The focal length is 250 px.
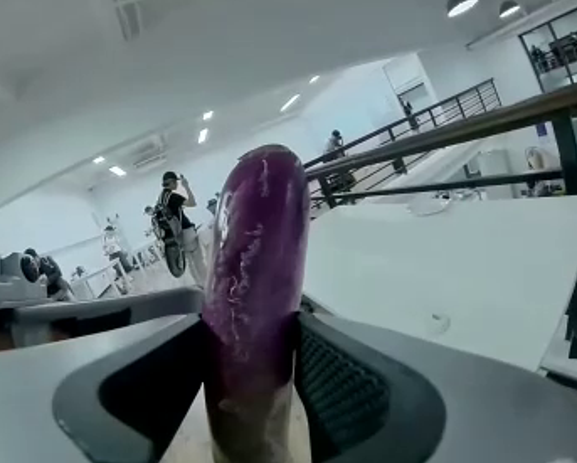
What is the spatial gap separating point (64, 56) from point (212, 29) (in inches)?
73.74

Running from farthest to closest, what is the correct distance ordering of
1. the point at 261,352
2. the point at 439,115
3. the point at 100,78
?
the point at 439,115
the point at 100,78
the point at 261,352

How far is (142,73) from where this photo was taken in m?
2.372

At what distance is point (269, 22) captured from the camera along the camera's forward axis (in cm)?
270.6

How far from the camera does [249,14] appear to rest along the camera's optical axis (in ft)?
8.352

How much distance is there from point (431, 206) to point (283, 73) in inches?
124.03

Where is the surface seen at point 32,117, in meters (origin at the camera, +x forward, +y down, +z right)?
(1.936, -1.274, -3.032)

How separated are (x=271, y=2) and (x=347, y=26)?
4.285 ft

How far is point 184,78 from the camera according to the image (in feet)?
8.590

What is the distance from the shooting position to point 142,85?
2435 millimetres

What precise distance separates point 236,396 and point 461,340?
1.449ft

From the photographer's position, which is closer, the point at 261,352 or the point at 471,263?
the point at 261,352

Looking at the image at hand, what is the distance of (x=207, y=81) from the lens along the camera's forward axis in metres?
2.762

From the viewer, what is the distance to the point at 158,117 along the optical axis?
8.774ft

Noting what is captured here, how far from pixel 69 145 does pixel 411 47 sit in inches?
230.28

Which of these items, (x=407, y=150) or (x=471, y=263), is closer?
(x=471, y=263)

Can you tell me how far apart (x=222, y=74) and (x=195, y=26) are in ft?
2.352

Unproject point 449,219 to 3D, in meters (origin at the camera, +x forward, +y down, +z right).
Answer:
(0.756, -0.025, 0.513)

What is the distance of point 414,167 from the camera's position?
14.116 ft

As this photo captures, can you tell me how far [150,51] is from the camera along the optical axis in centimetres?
229.6

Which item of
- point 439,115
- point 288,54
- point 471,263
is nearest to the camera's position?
point 471,263

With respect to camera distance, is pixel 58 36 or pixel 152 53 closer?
pixel 58 36

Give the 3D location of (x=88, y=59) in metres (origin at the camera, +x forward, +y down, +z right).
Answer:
(2.007, -1.969, -2.327)
